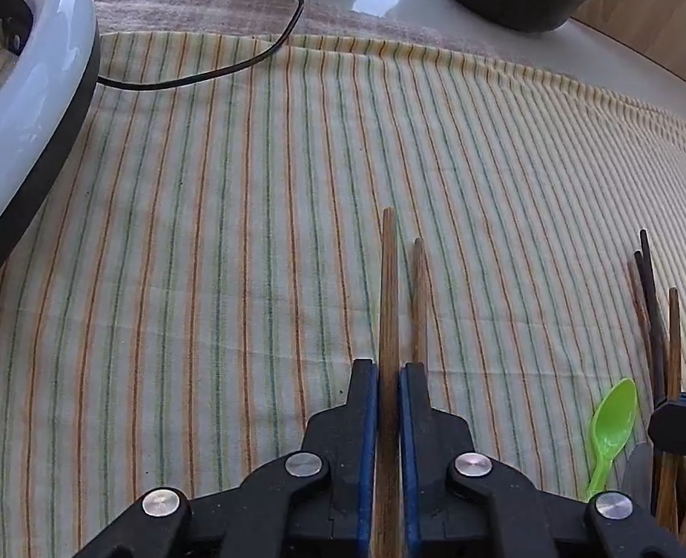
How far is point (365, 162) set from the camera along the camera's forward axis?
0.209 metres

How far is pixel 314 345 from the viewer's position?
16.2 centimetres

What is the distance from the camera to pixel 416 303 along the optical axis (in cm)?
18.0

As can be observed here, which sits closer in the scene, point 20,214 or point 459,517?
point 459,517

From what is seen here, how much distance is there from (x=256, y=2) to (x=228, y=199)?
0.526 feet

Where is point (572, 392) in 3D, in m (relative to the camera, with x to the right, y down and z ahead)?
(0.102, 0.052, 0.183)

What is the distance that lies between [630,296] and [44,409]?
28.1 centimetres

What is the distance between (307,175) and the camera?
19.6 centimetres

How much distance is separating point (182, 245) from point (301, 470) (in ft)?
0.349

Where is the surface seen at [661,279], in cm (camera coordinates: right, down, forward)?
(20.1, 0.2, 24.0)

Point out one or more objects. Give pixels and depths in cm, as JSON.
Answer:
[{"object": "striped cloth", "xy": [233, 235], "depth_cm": 17.2}, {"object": "brown wooden chopstick", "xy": [386, 296], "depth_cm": 17.9}]

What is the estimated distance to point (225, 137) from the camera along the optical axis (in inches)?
7.55

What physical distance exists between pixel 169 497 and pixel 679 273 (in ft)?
1.034

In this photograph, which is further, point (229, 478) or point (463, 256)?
point (463, 256)

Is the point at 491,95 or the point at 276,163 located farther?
the point at 491,95

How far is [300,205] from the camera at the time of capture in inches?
7.37

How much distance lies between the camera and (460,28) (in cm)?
31.5

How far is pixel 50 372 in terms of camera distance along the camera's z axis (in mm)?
128
